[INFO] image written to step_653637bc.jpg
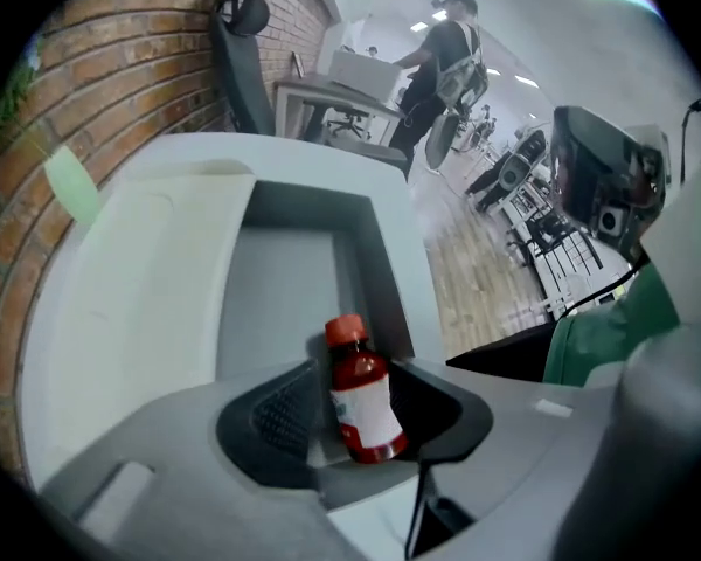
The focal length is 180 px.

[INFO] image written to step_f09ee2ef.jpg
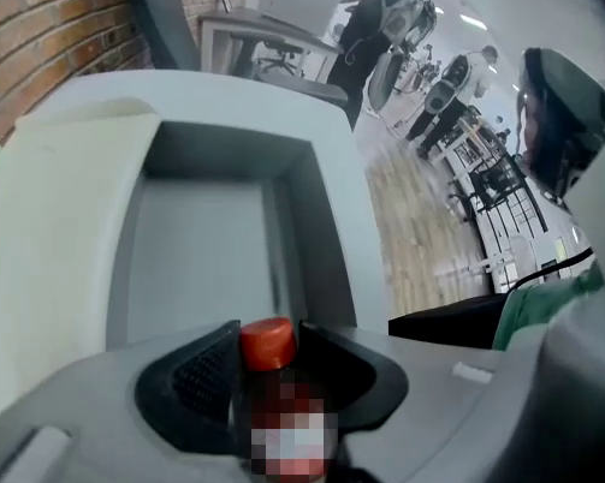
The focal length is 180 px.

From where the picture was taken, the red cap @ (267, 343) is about 86 mm away.
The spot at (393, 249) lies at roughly 1336 mm from the camera.
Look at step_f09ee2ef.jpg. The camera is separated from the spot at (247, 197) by 154 mm.
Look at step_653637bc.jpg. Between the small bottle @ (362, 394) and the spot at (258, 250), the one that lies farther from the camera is the spot at (258, 250).
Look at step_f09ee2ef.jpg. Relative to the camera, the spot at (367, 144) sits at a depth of 1867 mm.
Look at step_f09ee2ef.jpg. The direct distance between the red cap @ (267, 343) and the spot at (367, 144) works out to 2237 mm.
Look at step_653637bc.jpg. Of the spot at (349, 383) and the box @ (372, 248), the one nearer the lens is the spot at (349, 383).
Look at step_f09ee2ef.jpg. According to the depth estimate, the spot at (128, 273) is 87 mm from the camera.
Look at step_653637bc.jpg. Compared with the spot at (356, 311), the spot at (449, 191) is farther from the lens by 2045 mm.
